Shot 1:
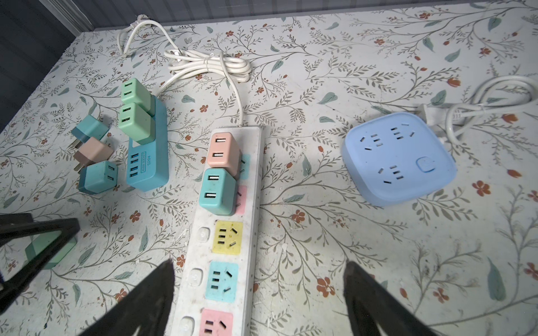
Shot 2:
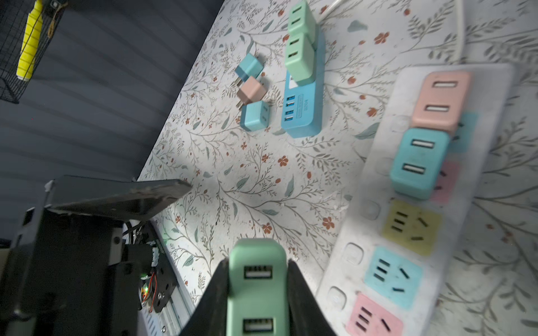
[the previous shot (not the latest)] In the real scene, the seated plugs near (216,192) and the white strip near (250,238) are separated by 6.5cm, point to point.
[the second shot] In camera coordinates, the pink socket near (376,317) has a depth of 15.6cm.
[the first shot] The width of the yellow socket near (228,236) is 3.3cm.
